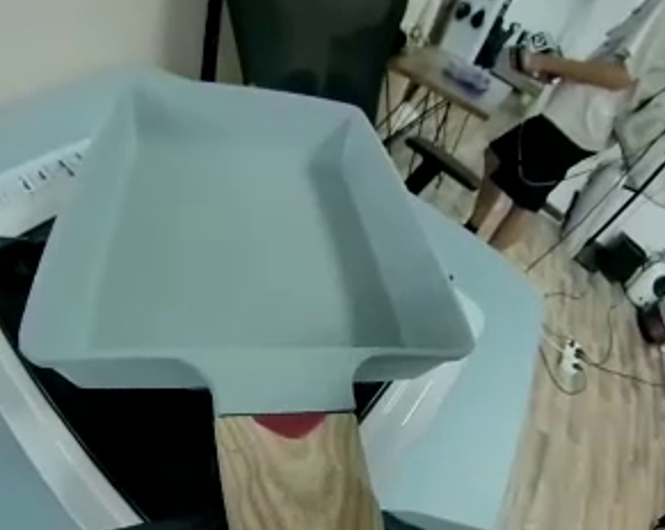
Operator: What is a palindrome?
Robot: A palindrome is a word or phrase that reads the same forwards and backwards.
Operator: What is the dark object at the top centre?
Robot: It looks like the back of a dark chair.
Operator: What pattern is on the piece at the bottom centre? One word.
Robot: Woodgrain
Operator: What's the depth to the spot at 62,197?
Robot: Roughly 19.5 centimetres.
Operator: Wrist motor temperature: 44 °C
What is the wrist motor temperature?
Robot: 44 °C
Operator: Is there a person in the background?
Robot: Yes, at the upper right.
